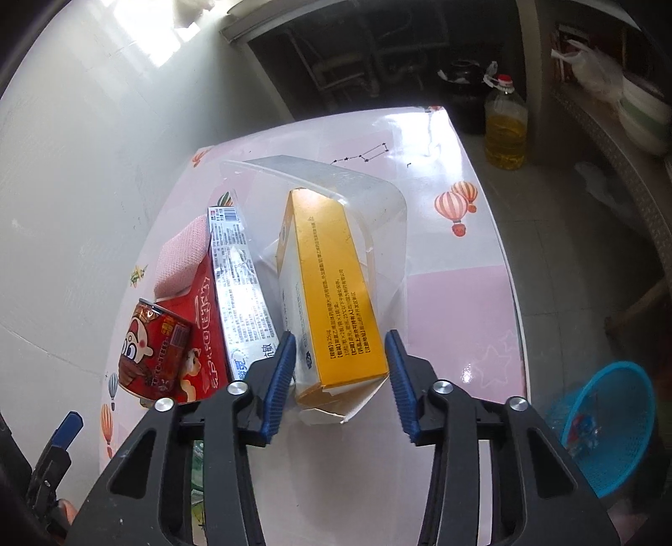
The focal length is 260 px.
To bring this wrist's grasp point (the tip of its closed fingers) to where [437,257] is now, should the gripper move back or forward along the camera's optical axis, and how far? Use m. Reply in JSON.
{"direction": "forward", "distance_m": 0.057}

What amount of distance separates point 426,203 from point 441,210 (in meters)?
0.015

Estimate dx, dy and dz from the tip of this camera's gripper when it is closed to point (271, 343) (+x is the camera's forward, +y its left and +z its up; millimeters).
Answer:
(11, 43, -2)

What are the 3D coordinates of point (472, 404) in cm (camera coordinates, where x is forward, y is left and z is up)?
(6.5, -3.9, -3.9)

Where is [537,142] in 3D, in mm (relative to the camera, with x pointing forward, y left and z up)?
(645, -703, 484)

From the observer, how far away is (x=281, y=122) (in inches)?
38.89

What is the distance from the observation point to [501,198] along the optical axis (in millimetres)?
721

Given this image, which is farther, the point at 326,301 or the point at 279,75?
the point at 279,75

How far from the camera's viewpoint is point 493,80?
55.1cm

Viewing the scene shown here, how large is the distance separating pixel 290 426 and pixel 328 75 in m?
1.603

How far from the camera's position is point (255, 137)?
42.8 centimetres

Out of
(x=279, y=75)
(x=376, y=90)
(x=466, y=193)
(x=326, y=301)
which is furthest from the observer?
(x=376, y=90)

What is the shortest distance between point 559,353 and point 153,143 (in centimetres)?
112.8

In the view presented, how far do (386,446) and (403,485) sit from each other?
3.0cm

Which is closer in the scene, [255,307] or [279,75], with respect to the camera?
[255,307]

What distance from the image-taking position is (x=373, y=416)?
14.8 centimetres

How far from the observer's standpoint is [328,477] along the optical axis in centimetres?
13.4

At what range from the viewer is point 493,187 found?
0.752 m

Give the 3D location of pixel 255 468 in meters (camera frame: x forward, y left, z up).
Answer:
(0.151, 0.069, -0.150)

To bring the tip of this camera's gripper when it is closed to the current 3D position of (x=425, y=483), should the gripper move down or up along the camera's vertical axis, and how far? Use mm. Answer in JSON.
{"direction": "down", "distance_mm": 90}

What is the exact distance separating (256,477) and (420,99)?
1.546 m

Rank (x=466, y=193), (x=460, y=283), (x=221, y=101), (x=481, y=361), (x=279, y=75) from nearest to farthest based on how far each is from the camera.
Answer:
(x=481, y=361)
(x=460, y=283)
(x=466, y=193)
(x=221, y=101)
(x=279, y=75)

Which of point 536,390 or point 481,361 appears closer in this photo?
point 481,361

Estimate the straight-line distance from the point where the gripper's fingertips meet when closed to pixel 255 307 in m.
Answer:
0.065

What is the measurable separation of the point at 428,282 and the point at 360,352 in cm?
10.0

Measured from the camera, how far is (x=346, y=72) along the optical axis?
3.671 feet

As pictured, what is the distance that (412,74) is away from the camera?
977 millimetres
